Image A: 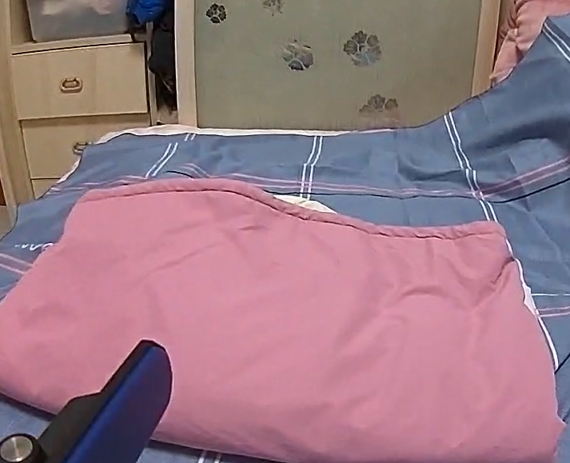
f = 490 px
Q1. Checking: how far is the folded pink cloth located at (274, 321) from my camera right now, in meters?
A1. 0.42m

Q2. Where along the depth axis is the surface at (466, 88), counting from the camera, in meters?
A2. 1.21m

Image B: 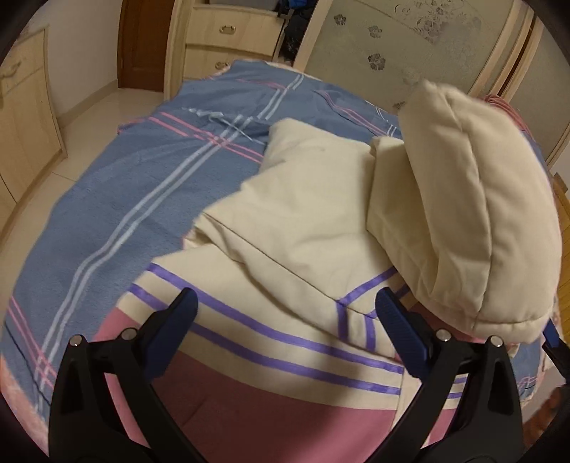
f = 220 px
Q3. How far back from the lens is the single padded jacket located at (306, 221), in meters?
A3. 0.16m

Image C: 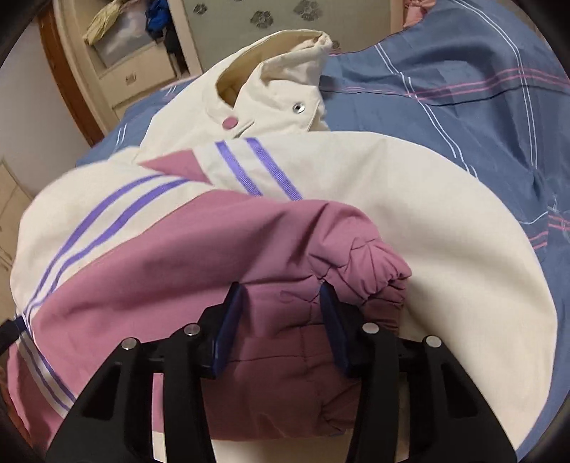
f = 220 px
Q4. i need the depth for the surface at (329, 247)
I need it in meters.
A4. 0.11m

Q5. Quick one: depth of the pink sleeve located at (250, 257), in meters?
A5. 0.11m

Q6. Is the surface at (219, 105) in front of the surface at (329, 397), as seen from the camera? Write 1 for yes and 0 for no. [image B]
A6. 0

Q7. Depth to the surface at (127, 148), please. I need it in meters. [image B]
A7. 0.22m

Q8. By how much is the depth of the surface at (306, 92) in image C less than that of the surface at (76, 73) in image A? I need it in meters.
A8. 1.07m

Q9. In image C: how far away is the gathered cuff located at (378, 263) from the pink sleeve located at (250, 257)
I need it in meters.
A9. 0.06m

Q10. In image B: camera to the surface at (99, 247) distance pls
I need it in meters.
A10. 0.14m

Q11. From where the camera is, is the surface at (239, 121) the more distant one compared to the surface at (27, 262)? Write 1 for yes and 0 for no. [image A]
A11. 1

